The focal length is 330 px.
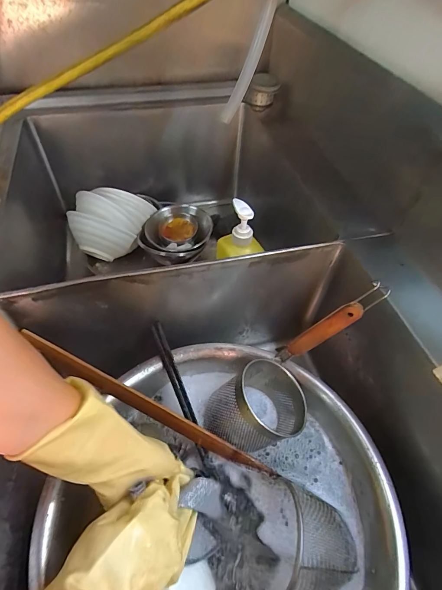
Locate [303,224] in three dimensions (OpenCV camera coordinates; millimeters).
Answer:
(229, -196, 912)

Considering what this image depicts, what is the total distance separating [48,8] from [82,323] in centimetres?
64.5

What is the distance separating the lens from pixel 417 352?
17.29 inches

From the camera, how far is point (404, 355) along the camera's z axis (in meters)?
0.46

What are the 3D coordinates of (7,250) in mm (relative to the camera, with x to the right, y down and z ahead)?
(-347, -73, 533)

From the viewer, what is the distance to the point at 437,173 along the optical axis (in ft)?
1.45

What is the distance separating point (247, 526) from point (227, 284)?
1.123 feet

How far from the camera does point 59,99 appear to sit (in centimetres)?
75.4

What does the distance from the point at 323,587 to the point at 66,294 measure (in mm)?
472

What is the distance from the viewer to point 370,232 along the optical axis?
527mm

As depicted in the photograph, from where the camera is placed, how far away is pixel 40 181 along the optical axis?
2.389ft

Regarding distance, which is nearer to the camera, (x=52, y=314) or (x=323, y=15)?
(x=52, y=314)

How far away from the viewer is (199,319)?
58.9 centimetres

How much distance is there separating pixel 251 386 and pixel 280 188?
1.853 feet

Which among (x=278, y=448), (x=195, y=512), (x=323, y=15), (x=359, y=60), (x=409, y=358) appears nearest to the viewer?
(x=195, y=512)

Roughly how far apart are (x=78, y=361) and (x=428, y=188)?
544mm

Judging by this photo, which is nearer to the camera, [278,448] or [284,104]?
[278,448]

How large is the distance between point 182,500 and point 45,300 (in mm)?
309

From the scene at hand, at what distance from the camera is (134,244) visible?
2.572 feet

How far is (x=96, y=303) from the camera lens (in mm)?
476

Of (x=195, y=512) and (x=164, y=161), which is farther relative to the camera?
(x=164, y=161)

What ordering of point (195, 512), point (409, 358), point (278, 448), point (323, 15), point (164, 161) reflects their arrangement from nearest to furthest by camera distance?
point (195, 512) < point (409, 358) < point (278, 448) < point (323, 15) < point (164, 161)

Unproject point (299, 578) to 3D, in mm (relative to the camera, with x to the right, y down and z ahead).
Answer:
(88, 315, 367)
